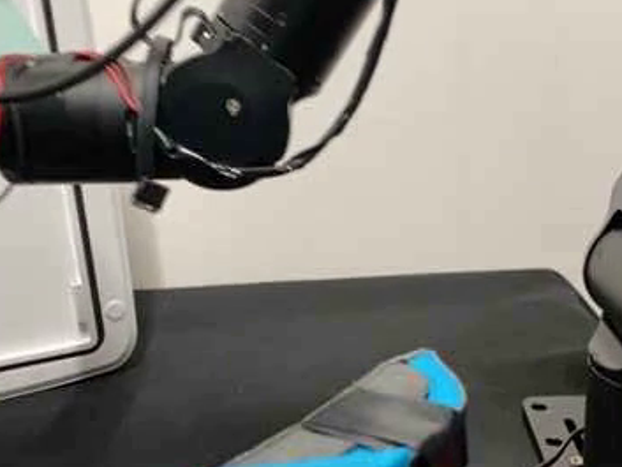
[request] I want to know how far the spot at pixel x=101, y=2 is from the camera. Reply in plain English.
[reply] 74.1 cm, roughly.
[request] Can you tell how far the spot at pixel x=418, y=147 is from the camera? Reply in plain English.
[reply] I'd estimate 79.2 cm.
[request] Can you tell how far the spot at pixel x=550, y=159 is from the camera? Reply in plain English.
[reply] The depth is 80.2 cm.
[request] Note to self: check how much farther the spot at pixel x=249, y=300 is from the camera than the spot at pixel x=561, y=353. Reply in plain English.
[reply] Approximately 16.5 cm.
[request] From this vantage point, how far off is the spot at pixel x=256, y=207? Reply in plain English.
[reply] Maybe 80.1 cm.
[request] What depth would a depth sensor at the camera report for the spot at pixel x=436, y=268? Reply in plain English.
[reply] Depth: 82.3 cm.
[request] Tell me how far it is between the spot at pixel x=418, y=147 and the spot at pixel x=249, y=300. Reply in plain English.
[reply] Around 22.7 cm.
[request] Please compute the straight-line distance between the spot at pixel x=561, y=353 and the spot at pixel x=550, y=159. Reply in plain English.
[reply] Approximately 25.6 cm.
